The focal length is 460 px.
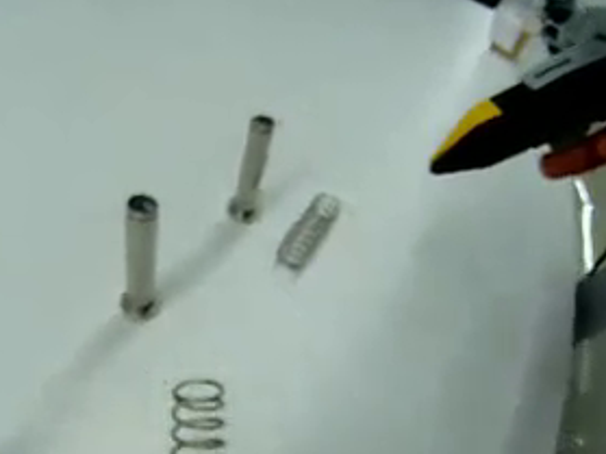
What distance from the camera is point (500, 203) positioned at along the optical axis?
349mm

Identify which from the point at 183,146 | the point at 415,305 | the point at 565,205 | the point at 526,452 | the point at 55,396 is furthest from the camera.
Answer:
the point at 565,205

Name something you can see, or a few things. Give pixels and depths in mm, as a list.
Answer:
- held spring (196,429): 156 mm

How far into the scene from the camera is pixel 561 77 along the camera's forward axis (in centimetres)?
19.6

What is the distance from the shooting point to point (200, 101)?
334mm

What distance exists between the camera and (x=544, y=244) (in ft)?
1.075

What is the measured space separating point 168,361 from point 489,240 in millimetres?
232

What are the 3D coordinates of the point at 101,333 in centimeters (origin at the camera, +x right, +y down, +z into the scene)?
(-8.2, 4.4, 17.3)

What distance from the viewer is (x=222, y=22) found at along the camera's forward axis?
0.489 m

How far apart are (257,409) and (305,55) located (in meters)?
0.386

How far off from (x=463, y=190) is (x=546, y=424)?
18.8 centimetres

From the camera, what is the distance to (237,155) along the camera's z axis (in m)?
0.292

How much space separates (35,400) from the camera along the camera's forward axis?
0.142 meters

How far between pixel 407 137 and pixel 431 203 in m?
0.087

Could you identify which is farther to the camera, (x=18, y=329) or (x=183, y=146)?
(x=183, y=146)

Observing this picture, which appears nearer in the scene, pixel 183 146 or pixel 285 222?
pixel 285 222

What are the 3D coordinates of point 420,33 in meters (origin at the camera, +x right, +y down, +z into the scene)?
(0.208, -0.317, 0.705)

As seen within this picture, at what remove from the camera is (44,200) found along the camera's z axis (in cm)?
21.8
